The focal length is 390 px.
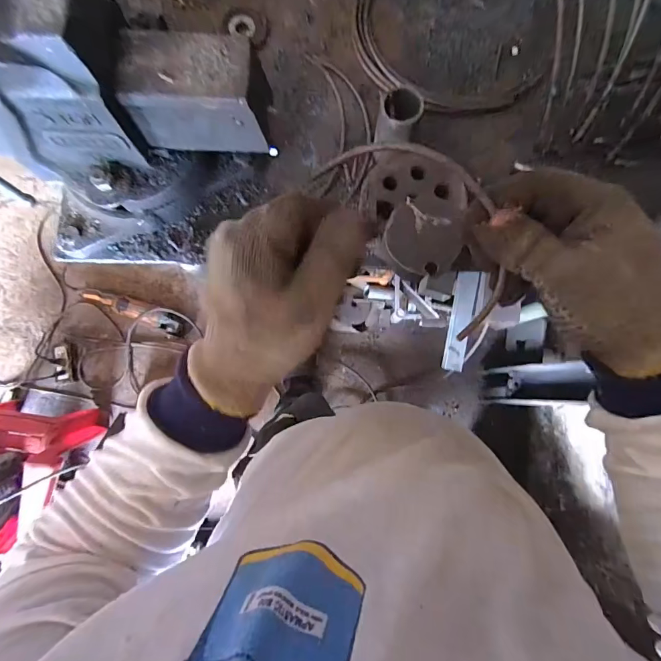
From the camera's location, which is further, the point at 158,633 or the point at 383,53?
the point at 383,53

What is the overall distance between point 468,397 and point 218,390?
117.2cm

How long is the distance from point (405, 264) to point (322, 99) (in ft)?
0.817

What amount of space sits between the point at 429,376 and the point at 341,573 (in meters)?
1.143

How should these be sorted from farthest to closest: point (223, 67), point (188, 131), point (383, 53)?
point (383, 53), point (188, 131), point (223, 67)

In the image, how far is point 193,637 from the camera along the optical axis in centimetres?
16.6

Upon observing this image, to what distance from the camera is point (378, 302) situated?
1270mm

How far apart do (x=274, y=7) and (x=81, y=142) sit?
0.305 meters

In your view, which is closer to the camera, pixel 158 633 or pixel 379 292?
pixel 158 633

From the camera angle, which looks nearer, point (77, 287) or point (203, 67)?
point (203, 67)

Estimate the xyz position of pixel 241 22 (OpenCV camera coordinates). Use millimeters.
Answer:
(-107, -368, 467)

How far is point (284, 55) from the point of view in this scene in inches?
18.48

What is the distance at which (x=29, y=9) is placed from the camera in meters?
0.268

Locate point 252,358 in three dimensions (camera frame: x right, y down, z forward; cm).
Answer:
(-4.6, 1.7, 22.9)

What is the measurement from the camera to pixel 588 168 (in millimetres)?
441

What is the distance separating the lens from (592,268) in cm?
20.4

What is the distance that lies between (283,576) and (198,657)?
0.150ft

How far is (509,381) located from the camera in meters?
1.119

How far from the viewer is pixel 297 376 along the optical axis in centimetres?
126.0

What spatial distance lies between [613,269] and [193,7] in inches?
21.83

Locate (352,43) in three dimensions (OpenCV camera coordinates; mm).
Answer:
(27, -343, 467)

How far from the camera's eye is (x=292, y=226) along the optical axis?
21.2cm

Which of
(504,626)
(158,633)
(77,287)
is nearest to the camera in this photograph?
(158,633)
